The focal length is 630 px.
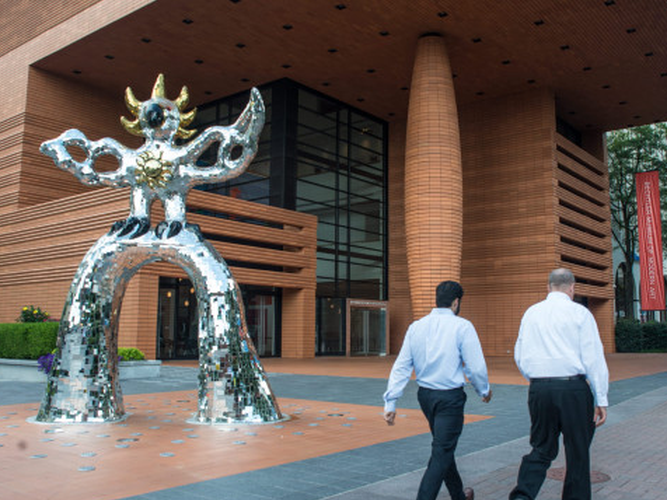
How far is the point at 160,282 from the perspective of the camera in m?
21.6

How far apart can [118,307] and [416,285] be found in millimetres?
12296

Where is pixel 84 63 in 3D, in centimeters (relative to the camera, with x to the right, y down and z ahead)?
(-936, -703, 2438)

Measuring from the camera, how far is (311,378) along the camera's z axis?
618 inches

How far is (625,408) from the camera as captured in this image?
9817 millimetres

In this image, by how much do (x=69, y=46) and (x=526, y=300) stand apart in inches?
771

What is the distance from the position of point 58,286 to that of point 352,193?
12631mm

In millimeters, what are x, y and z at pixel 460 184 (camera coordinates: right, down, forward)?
(4066, -2106, 20077)

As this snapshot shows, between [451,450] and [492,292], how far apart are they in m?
23.0

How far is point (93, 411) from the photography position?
8.07 metres

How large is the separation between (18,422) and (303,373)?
31.2ft

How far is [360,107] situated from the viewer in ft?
93.2

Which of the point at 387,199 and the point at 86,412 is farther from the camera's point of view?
the point at 387,199

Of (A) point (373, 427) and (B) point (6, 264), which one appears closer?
(A) point (373, 427)

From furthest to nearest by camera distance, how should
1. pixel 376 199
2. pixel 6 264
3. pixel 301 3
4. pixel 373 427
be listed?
pixel 376 199, pixel 6 264, pixel 301 3, pixel 373 427

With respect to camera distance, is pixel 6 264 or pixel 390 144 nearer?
pixel 6 264

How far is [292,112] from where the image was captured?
25763 mm

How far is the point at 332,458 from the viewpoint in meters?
6.13

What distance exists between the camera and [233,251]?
2198 centimetres

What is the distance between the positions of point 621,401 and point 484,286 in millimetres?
15736

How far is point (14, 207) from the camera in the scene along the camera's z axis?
24317 millimetres

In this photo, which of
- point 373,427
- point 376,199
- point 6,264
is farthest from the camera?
point 376,199

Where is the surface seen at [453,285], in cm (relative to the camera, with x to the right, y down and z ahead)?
(79, 23, 414)
